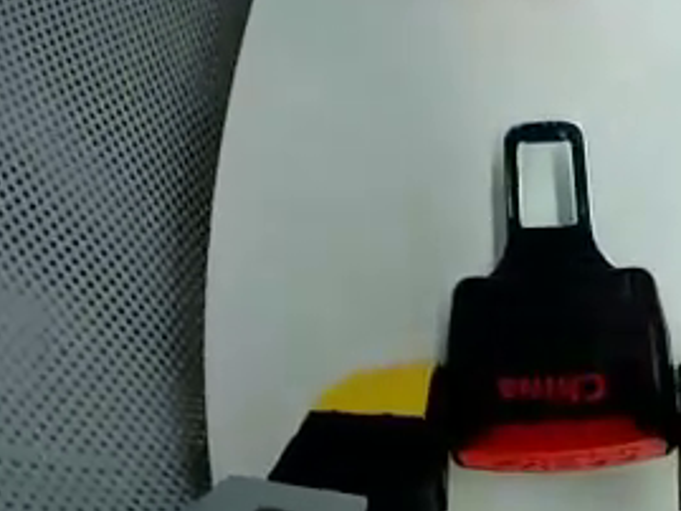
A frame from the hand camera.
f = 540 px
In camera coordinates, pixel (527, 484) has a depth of 127 mm.
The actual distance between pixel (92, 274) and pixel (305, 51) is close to 109 mm.
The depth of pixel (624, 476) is 118 mm.
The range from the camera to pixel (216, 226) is 179 mm.
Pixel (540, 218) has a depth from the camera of 138 mm.
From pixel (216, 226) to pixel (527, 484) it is 123 mm.
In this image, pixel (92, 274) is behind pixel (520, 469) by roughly 54 mm.
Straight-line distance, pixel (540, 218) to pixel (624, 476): 75 mm.
